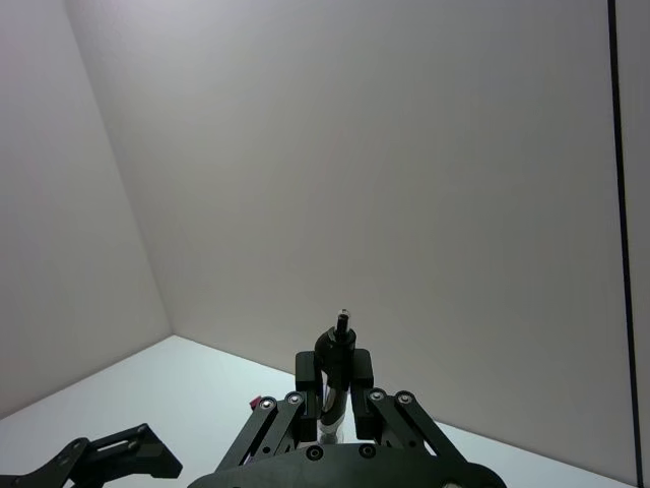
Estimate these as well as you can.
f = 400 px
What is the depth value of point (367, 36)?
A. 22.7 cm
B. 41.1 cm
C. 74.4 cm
B
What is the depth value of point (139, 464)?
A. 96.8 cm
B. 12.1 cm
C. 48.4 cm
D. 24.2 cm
D
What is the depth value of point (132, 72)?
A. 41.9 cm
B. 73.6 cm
B
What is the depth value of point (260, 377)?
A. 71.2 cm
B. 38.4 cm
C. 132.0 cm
A
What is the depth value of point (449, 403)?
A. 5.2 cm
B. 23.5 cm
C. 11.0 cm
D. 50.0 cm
D
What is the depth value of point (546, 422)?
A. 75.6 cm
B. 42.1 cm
B
